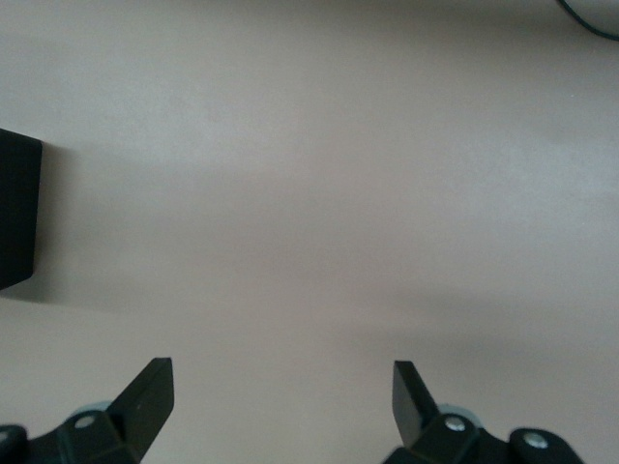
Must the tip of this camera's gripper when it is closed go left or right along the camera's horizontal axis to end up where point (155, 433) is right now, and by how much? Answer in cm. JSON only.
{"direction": "left", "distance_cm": 4.5}

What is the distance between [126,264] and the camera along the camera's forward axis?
58.7 centimetres

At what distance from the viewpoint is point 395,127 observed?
558 millimetres

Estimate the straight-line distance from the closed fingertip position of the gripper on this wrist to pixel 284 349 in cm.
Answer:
44.8

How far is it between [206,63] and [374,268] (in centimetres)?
40.0

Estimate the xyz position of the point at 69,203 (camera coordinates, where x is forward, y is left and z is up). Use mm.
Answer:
(581, 380, 47)

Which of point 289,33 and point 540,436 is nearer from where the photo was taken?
point 540,436

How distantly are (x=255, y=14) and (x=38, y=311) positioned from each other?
1.893 ft

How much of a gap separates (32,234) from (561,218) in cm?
81.3

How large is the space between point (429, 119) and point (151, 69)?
42.4 cm

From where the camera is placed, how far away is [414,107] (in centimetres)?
55.4

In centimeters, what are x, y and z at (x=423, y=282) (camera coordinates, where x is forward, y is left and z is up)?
(57.8, -17.2, -7.6)

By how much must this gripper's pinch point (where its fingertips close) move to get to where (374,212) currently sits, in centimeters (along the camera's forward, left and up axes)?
(40.7, -10.6, 9.2)

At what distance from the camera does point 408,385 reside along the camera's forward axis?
126 mm

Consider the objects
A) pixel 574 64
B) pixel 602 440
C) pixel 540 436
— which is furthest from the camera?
pixel 602 440

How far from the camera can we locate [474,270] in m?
0.574

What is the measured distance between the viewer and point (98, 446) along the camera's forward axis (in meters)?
0.097

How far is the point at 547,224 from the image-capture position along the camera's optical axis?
1.854ft

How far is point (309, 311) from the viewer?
58.7 cm

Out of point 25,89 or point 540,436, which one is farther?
point 25,89

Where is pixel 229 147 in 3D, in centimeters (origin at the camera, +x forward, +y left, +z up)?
(56.7, 12.5, 13.0)

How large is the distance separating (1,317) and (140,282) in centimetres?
23.9

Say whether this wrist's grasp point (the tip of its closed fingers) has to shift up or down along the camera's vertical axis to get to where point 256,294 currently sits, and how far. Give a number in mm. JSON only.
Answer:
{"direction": "down", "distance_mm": 36}

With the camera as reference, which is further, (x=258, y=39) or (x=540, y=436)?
(x=258, y=39)

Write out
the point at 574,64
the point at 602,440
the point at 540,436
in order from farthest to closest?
the point at 602,440, the point at 574,64, the point at 540,436

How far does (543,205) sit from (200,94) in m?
0.544

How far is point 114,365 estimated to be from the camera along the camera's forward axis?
0.603 metres
